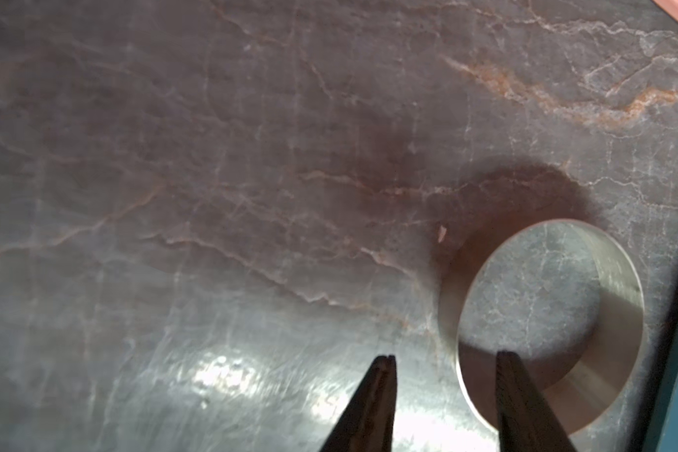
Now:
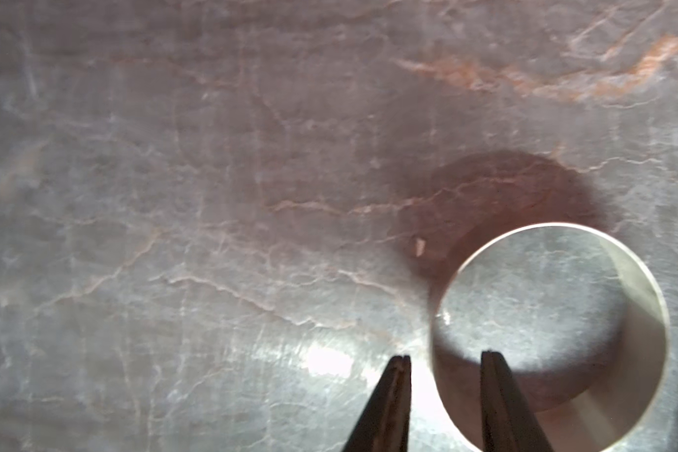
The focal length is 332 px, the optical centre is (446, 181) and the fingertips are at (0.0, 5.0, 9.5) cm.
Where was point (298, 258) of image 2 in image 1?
[322, 232]
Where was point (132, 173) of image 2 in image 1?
[142, 113]
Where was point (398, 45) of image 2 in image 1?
[447, 44]
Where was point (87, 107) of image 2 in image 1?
[98, 29]
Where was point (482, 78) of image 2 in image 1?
[514, 90]
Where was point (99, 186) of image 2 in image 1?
[94, 121]
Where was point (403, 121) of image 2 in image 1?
[442, 113]
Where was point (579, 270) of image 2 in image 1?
[570, 270]
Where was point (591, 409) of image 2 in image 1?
[565, 395]
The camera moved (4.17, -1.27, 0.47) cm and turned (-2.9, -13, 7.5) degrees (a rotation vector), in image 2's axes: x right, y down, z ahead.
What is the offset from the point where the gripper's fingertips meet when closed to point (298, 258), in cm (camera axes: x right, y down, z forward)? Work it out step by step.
Match in image 1: (322, 232)
Lens distortion: small
Without the rotation = (322, 232) rotated by (2.9, 13, -7.5) degrees = (409, 223)
Disparity in x = 409 − 298 = 111 px
Pixels from centre = 409 − 446 = -37 px
Depth = (focal length × move right − pixels from centre × move ahead) / disparity = (332 × 4.17 − (-37) × 0.47) / 111 = (1384.44 − (-17.39)) / 111 = 1401.83 / 111 = 12.6 cm
Right of the camera = (x − centre x) × depth / focal length = (298 − 446) × 12.6 / 332 = -5.6 cm
Down from the camera = (y − centre y) × depth / focal length = (258 − 181) × 12.6 / 332 = 2.9 cm
Offset = (right, down, depth) − fingertips = (-5.6, 2.9, 12.6) − (0.0, 5.0, 9.5) = (-5.6, -2.1, 3.1) cm
Is that point where the fingertips would close? no
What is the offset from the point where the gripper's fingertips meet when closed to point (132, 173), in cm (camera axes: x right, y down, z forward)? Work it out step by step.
Match in image 1: (142, 113)
Lens distortion: small
Without the rotation = (142, 113) rotated by (2.9, 13, -7.5) degrees = (251, 137)
Disparity in x = 251 − 132 = 119 px
Pixels from centre = 251 − 446 = -195 px
Depth = (focal length × move right − pixels from centre × move ahead) / disparity = (332 × 4.17 − (-195) × 0.47) / 119 = (1384.44 − (-91.65)) / 119 = 1476.09 / 119 = 12.4 cm
Right of the camera = (x − centre x) × depth / focal length = (132 − 446) × 12.4 / 332 = -11.7 cm
Down from the camera = (y − centre y) × depth / focal length = (173 − 181) × 12.4 / 332 = -0.3 cm
Offset = (right, down, depth) − fingertips = (-11.7, -0.3, 12.4) − (0.0, 5.0, 9.5) = (-11.7, -5.3, 2.9) cm
Is that point where the fingertips would close? no
